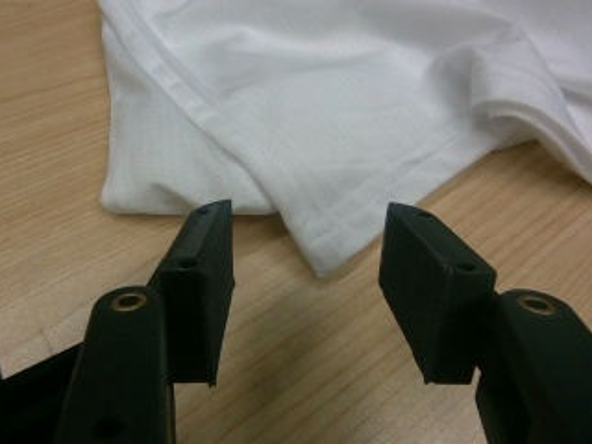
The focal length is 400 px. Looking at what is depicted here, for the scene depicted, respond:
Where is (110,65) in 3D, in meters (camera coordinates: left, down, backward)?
(0.081, -0.068, -0.170)

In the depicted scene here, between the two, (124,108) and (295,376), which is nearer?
(295,376)

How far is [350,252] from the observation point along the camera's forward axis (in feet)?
0.448

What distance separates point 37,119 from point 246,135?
0.088 m

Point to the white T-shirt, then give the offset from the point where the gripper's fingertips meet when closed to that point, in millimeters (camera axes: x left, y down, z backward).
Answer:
(361, 119), offset (-22, -47, -42)

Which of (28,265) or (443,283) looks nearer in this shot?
(443,283)

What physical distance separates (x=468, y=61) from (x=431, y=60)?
0.022m

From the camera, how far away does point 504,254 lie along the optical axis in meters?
0.149

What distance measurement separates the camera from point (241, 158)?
0.138 metres

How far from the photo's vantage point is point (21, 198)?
0.136m

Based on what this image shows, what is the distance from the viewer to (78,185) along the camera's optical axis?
141 mm

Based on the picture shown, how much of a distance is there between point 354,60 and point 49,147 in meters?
0.129

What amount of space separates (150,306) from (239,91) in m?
0.109

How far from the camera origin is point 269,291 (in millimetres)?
130

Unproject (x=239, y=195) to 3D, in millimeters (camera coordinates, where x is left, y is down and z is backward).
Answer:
(19, -9, -134)

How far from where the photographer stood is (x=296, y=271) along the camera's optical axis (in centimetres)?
13.5

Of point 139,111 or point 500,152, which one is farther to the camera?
point 500,152

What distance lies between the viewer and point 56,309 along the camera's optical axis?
118 mm
